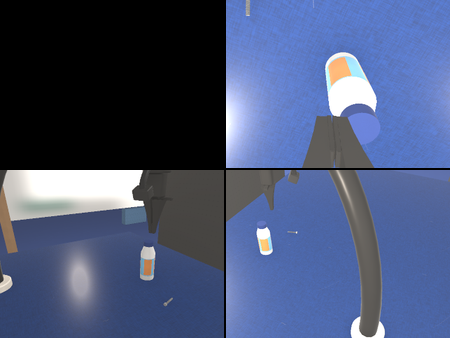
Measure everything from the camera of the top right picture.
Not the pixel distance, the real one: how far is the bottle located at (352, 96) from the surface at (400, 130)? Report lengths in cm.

17.7

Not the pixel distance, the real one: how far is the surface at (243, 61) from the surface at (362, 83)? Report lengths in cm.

15.7

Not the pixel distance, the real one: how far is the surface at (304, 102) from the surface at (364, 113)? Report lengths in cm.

14.7

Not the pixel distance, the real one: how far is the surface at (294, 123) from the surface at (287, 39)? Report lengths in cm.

12.3

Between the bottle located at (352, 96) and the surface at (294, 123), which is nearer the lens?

bottle located at (352, 96)

